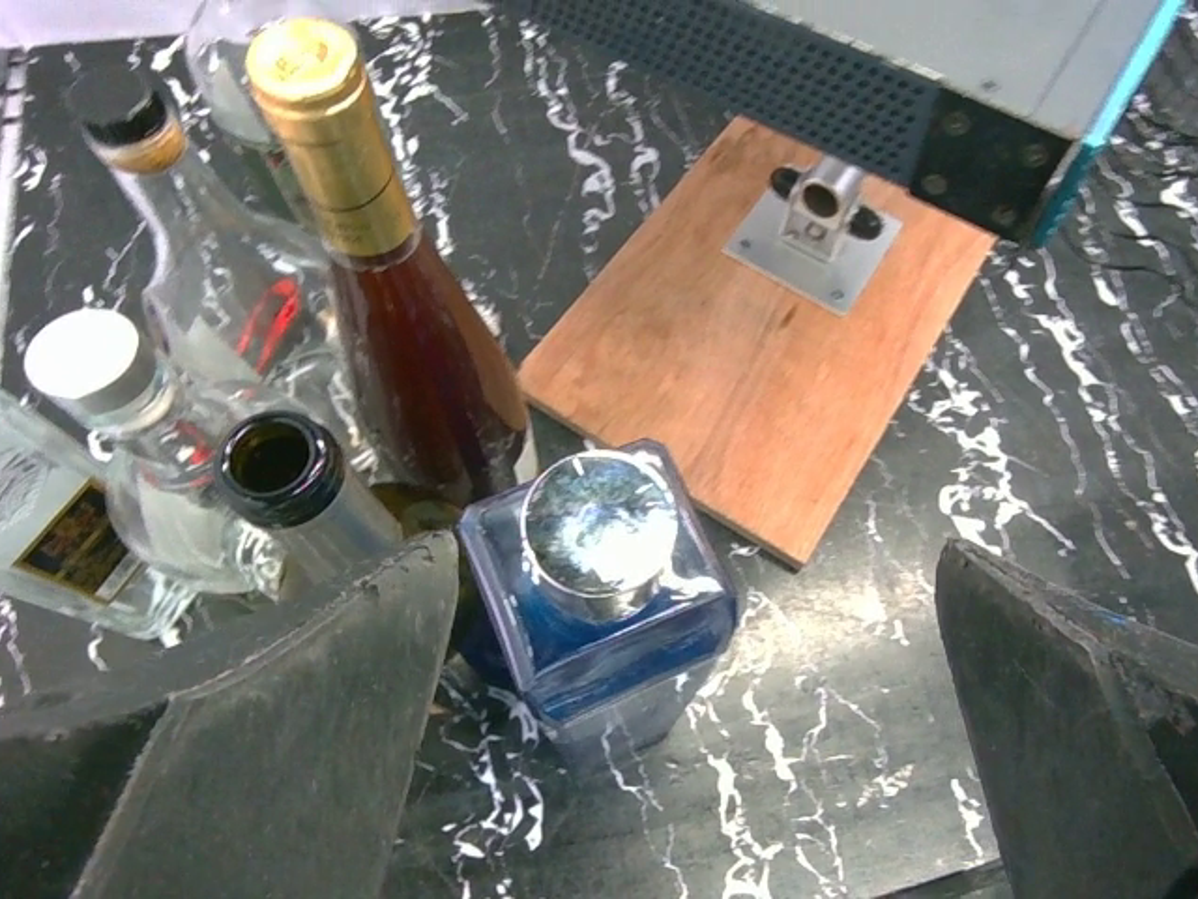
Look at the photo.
(1) How far should the jaws open to grab the silver cap located at (x=88, y=351)? I need it in centimetres. No need to be exact. Digits only.
Solution: 4
(2) Work out whether the wooden board or the bottle located at (x=23, y=534) is the more distant one.
Solution: wooden board
